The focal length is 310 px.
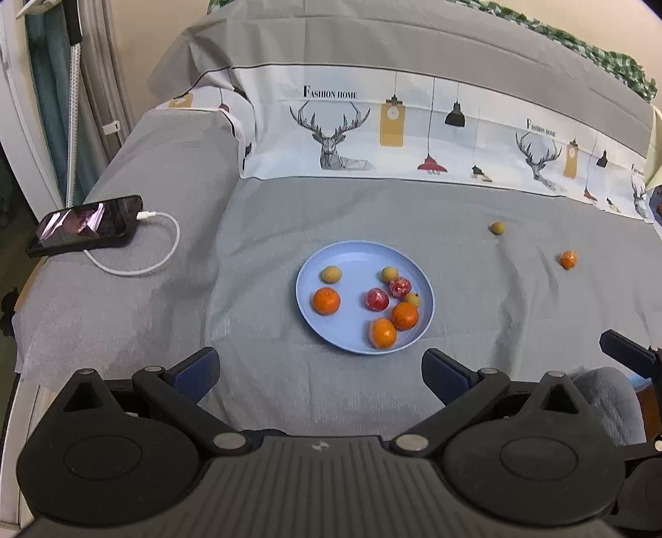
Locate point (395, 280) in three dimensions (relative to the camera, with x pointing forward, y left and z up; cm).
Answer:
(44.2, -9.4, -1.6)

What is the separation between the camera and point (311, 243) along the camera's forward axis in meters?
0.511

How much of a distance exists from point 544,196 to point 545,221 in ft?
0.411

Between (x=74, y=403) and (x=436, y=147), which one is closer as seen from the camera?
(x=74, y=403)

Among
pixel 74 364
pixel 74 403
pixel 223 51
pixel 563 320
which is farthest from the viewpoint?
pixel 223 51

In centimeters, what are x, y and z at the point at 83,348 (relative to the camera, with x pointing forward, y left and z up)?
(19.9, 21.4, -6.8)

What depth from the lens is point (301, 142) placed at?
0.697m

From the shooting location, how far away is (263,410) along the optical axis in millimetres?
329

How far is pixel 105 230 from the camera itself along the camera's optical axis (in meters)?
0.265

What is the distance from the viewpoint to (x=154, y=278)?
0.904 ft

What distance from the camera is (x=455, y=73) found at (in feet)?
2.017

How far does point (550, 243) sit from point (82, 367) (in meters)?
0.809

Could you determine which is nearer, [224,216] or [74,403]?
[74,403]

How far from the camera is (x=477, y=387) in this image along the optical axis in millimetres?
82

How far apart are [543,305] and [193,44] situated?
3.070 feet

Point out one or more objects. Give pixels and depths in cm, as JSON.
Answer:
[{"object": "deer-print sheet", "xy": [332, 135], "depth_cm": 70.1}, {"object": "loose small orange", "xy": [569, 259], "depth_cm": 51.1}, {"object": "loose yellow-green fruit", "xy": [497, 228], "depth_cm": 56.7}, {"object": "light blue plate", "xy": [357, 258], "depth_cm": 49.0}, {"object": "phone", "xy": [88, 224], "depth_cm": 26.7}]

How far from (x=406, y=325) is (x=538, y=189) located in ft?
2.115

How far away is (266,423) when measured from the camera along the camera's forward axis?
1.048 ft
